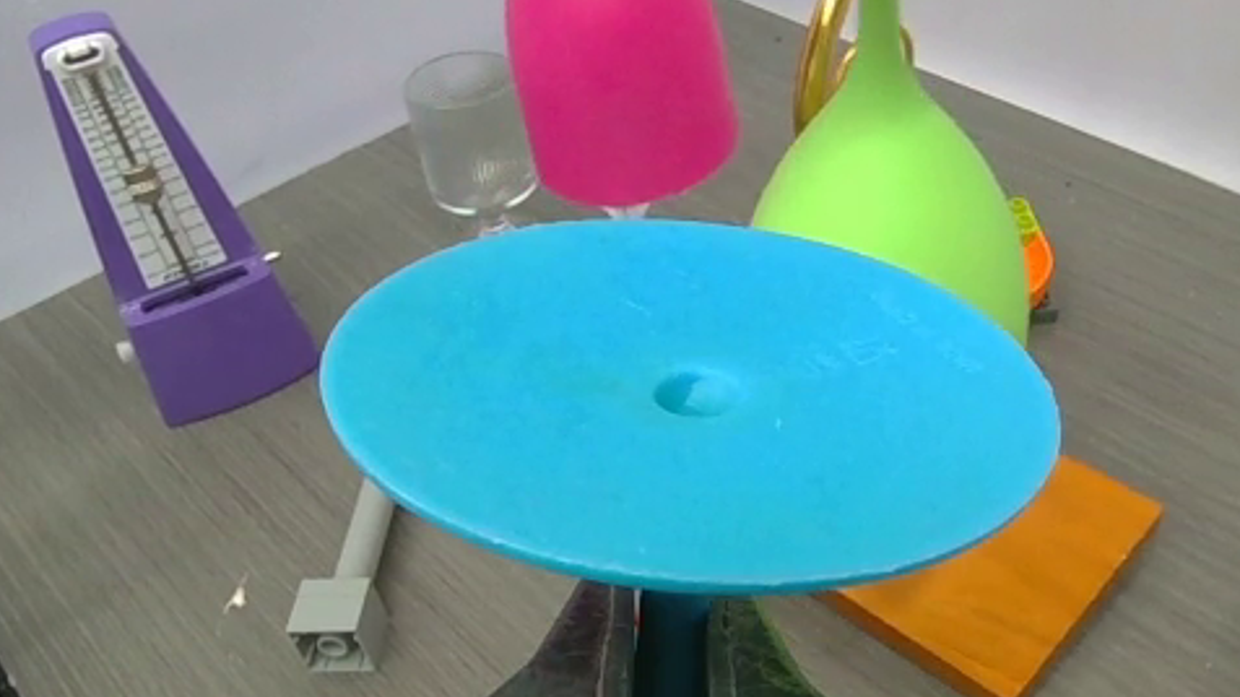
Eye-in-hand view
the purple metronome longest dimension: 209 millimetres
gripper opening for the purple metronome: 69 millimetres
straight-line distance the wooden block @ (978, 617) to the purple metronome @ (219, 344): 424 millimetres
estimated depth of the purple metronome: 611 millimetres
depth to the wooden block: 475 millimetres
